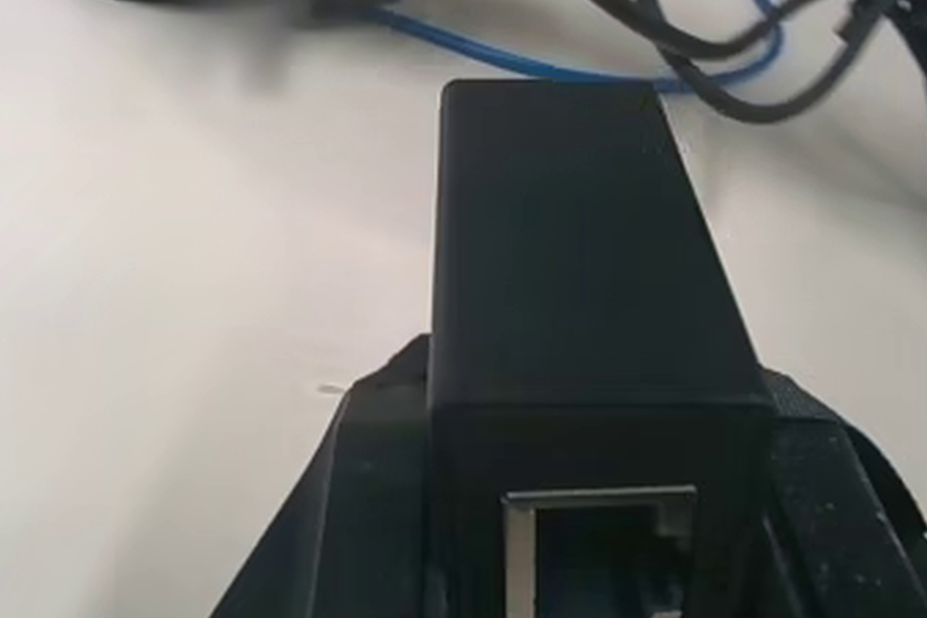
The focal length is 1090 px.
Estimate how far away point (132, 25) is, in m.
0.306
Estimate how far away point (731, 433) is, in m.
0.065
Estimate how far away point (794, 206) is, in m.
0.358
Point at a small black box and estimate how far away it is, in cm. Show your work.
Pixel: (602, 408)
Endpoints: (433, 505), (761, 505)
Span in the image = 761 − 433 = 328 px
Physical span ≈ 2.0 cm
Distance from the camera = focal length × physical span ÷ span in the image = 1090 × 2.0 ÷ 328 = 6.6 cm
